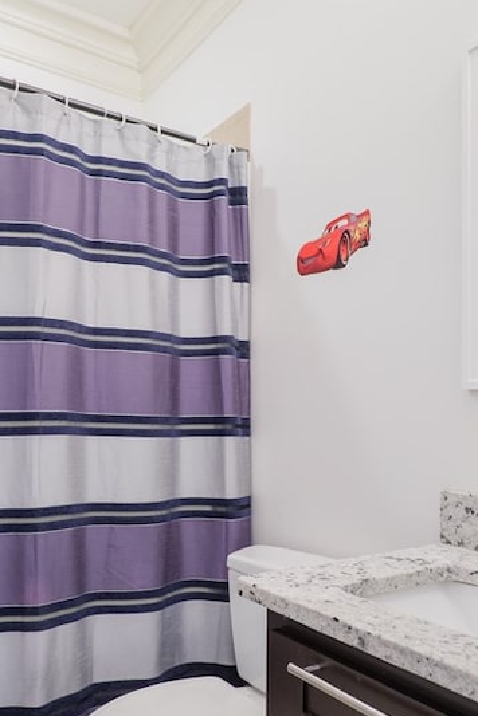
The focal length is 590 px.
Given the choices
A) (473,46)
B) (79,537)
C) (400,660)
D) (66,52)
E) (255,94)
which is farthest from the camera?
(66,52)

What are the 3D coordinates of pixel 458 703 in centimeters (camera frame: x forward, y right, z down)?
(65, 25, 39)

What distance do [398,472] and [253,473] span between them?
23.1 inches

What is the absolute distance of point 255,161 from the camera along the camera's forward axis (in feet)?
6.48

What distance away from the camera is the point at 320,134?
1726 mm

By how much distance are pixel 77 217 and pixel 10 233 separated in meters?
0.20

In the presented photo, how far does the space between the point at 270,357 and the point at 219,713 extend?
1002 millimetres

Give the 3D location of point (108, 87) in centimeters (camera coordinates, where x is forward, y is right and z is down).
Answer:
(255, -55, -111)

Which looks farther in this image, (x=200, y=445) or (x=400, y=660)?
(x=200, y=445)

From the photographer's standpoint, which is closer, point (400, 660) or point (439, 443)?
point (400, 660)

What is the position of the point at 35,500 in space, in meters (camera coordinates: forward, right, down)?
(1.52, -0.54, 0.38)

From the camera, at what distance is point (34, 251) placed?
1597mm

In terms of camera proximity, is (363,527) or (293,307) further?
(293,307)

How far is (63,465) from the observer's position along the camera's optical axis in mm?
1577

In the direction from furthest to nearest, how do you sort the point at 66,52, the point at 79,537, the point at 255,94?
1. the point at 66,52
2. the point at 255,94
3. the point at 79,537

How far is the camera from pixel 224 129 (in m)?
2.11

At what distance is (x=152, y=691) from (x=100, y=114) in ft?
5.28

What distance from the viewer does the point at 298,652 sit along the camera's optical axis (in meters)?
0.86

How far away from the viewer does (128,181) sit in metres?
1.79

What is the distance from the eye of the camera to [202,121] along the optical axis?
7.32 feet

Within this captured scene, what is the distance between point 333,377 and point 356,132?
63 centimetres

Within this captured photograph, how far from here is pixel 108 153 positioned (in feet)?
5.85

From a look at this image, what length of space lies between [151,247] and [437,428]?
0.98 metres
